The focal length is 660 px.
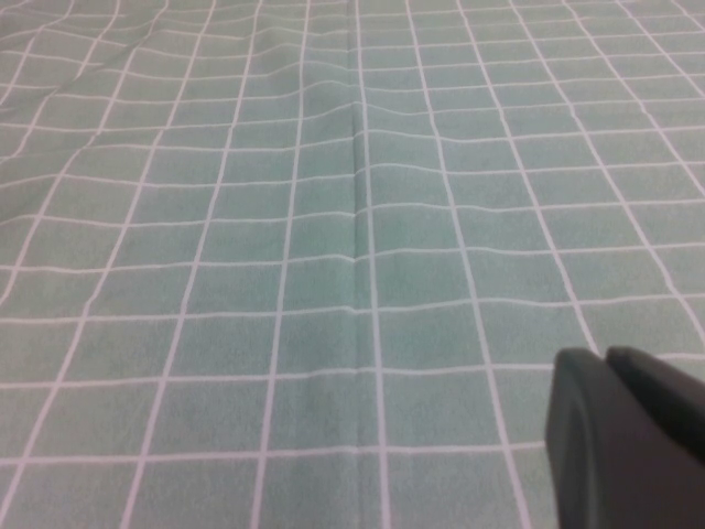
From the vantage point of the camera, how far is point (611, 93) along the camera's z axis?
0.461 metres

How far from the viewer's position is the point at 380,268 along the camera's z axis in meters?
0.336

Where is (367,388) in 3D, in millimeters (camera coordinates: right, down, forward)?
(10, 49, 279)

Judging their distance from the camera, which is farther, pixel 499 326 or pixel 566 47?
pixel 566 47

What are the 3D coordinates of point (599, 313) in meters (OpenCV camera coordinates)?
(0.115, 0.019, 0.300)

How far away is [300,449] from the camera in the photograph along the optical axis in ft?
0.851

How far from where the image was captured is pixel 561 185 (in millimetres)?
380

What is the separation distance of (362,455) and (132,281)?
6.38 inches

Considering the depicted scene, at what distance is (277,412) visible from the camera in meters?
0.274

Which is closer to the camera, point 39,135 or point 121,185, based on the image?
point 121,185

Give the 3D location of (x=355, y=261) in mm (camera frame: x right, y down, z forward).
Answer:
(6, -5, 344)

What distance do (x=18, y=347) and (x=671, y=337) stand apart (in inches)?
11.53

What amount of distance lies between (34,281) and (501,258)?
240 mm

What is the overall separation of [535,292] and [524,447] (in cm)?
8.8

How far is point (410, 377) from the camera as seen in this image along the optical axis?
0.281 meters

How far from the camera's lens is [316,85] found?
492 mm

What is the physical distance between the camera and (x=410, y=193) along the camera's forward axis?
381mm

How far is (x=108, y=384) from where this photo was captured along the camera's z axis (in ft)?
0.963

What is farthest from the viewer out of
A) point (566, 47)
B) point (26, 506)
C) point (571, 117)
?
point (566, 47)

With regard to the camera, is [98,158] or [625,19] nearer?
[98,158]

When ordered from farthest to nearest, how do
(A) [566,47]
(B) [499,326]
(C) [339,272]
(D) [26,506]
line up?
(A) [566,47] > (C) [339,272] > (B) [499,326] > (D) [26,506]

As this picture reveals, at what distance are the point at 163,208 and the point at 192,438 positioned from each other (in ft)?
0.554

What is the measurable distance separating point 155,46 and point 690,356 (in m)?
0.474
